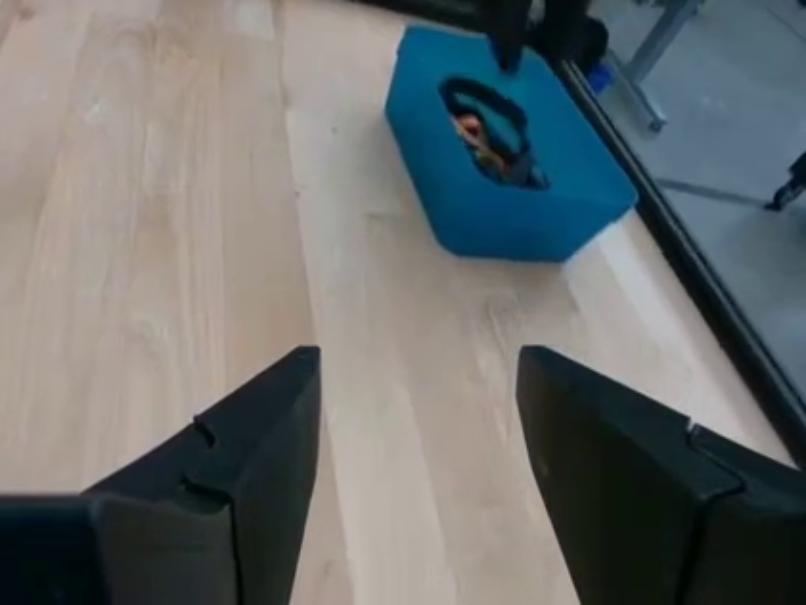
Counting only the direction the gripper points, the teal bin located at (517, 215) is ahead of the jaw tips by 27 cm.
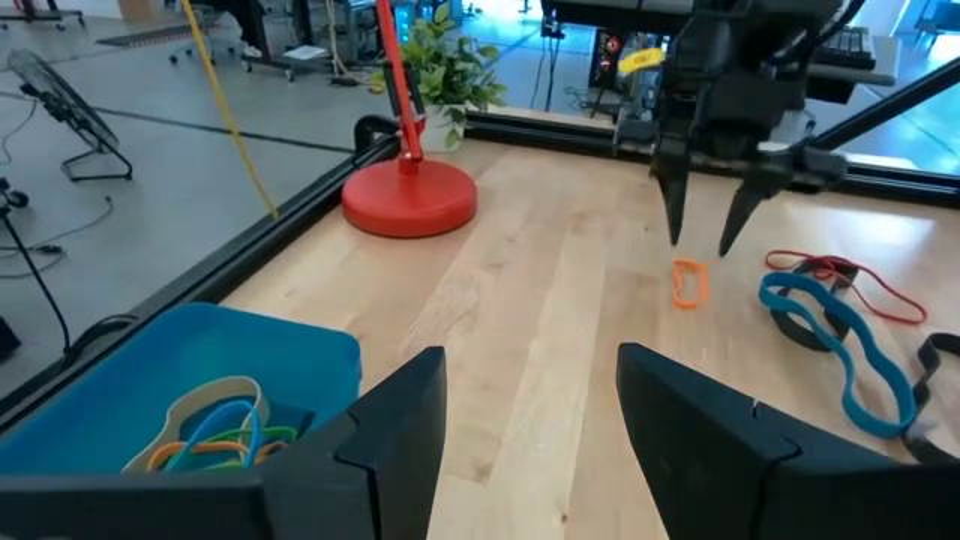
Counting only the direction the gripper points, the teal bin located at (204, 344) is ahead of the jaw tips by 17 cm.
